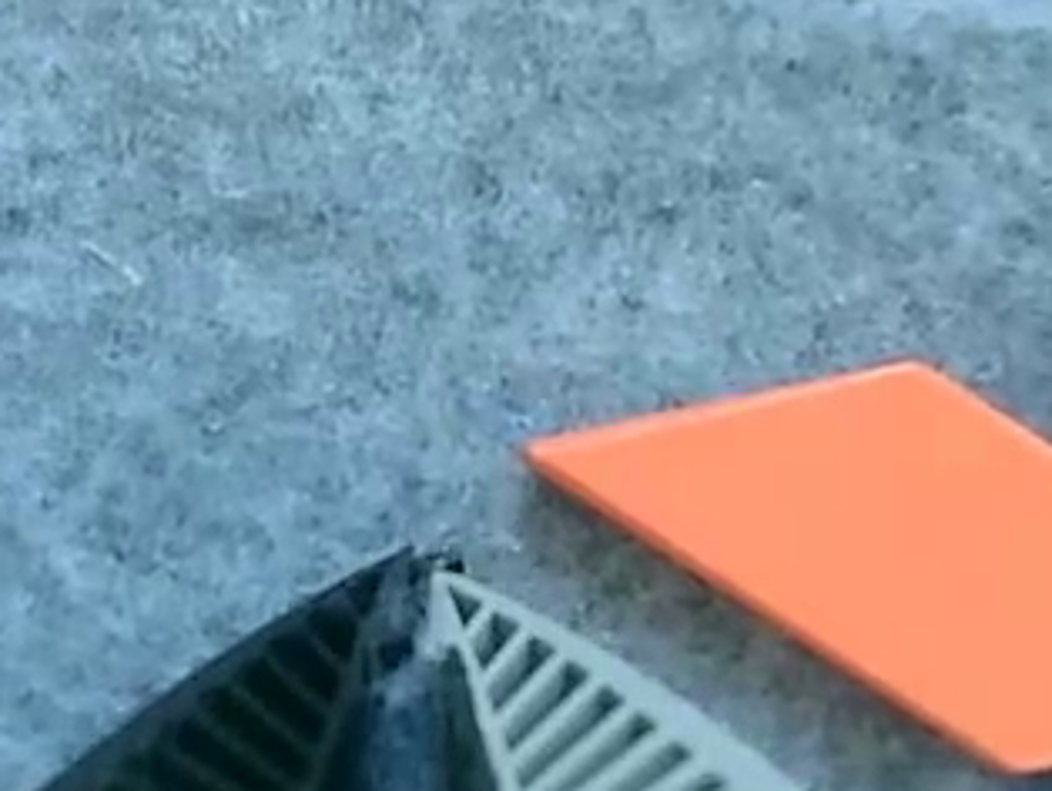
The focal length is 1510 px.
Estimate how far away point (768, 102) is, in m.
0.136
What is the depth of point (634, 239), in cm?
13.4
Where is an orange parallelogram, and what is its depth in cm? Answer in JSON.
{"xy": [939, 564], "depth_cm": 12.4}
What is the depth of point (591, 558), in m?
0.132
